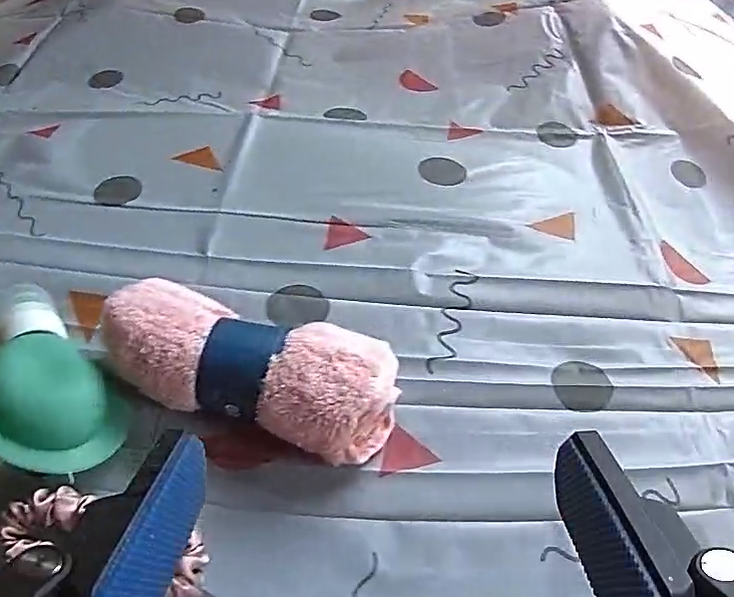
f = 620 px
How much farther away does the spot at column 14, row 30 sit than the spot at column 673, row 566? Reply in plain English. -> Approximately 44.0 centimeters.
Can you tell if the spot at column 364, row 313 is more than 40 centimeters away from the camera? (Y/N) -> N.
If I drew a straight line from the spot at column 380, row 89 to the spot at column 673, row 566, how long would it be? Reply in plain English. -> ~43.7 centimeters
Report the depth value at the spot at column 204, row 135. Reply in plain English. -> About 39.7 centimeters.
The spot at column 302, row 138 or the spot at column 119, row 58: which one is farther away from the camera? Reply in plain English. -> The spot at column 119, row 58 is the farther one.
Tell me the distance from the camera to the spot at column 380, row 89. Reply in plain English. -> Depth: 46.0 centimeters.
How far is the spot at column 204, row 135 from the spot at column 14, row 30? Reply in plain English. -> About 31.9 centimeters.
